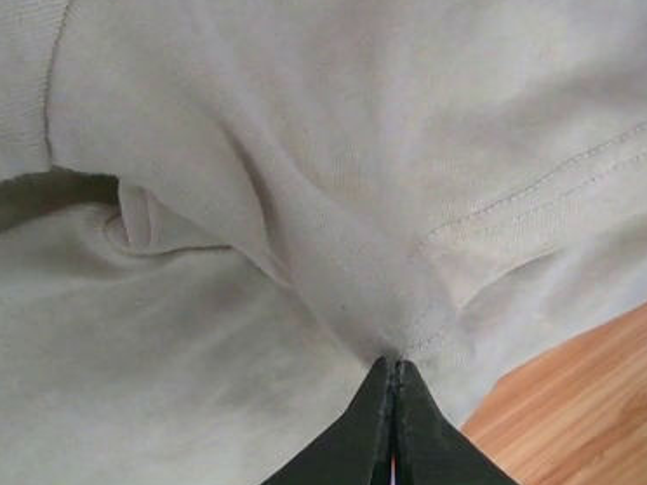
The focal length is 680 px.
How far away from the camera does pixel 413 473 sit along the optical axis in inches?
3.31

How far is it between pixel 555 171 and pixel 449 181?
0.03 m

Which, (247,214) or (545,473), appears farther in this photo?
(545,473)

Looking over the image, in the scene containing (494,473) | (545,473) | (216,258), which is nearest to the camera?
(494,473)

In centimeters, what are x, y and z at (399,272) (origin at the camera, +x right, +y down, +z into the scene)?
(1.7, 0.7, 14.8)

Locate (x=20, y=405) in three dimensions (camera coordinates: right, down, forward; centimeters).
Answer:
(-5.7, 3.1, 13.4)

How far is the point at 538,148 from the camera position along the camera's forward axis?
0.17m

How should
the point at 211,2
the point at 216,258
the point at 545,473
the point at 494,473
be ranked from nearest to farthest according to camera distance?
the point at 494,473 < the point at 211,2 < the point at 216,258 < the point at 545,473

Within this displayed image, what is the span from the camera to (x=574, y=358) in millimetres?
233

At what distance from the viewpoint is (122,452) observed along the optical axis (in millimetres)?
148

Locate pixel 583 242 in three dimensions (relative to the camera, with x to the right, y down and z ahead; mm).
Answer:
(74, 0, 188)

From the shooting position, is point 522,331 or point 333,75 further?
point 522,331

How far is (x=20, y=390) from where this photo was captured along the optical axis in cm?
13.3

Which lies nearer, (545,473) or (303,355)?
(303,355)

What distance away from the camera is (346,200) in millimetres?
146

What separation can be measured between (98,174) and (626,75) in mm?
132

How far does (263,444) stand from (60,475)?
4.5 cm

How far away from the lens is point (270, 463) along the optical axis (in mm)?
167

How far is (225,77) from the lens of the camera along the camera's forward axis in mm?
124

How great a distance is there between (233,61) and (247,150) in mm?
16

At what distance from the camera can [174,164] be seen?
12.3 cm

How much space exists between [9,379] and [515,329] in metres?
0.13

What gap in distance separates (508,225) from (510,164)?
0.01 metres
